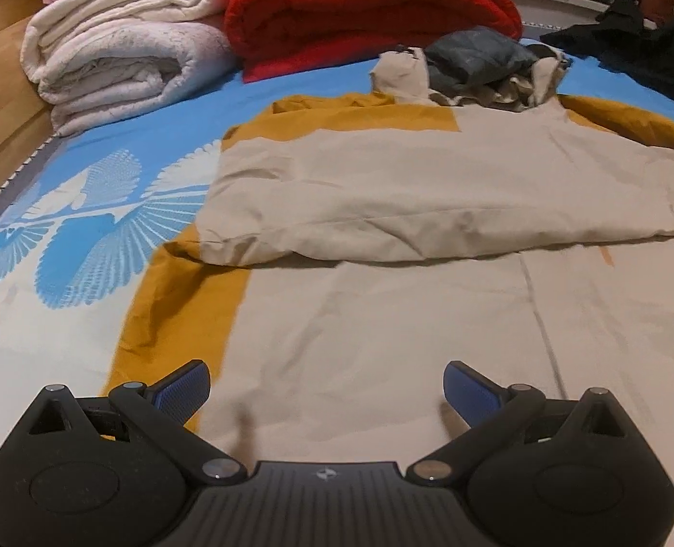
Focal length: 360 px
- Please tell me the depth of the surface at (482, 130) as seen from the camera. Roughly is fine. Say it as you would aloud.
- three hundred one millimetres
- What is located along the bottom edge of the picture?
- It is a black gripper with two fingers.
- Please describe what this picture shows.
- A black two-fingered gripper is positioned over a partly folded beige and mustard-yellow cloth item on a blue and white patterned sheet, with folded bedding behind it.
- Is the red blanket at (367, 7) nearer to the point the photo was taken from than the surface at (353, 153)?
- nope
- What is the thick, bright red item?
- It is a folded blanket.
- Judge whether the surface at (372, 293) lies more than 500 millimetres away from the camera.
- nope
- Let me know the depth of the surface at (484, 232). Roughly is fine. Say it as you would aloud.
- two hundred thirty-six millimetres
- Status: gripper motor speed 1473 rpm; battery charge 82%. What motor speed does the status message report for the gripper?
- 1473 rpm
